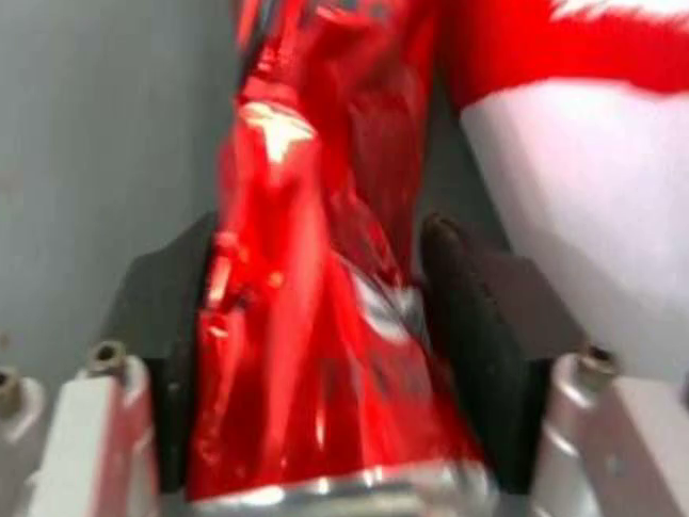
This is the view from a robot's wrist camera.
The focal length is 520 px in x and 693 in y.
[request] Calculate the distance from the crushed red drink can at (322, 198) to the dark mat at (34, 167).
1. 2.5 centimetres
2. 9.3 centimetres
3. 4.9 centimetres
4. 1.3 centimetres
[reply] 2
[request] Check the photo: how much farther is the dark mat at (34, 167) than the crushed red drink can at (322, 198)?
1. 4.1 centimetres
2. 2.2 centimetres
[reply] 1
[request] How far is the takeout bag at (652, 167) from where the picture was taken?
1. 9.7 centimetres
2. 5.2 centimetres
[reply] 1
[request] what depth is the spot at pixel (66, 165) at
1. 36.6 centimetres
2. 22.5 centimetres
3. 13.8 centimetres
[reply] 3
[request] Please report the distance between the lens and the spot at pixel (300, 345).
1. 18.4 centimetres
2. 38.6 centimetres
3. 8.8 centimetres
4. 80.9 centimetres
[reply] 3
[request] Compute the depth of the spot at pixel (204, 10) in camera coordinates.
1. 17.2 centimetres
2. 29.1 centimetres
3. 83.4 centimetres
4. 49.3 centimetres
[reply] 1
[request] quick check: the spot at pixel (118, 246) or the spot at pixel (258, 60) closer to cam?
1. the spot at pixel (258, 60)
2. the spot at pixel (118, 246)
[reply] 1
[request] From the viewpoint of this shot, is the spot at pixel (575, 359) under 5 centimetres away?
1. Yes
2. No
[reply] 2
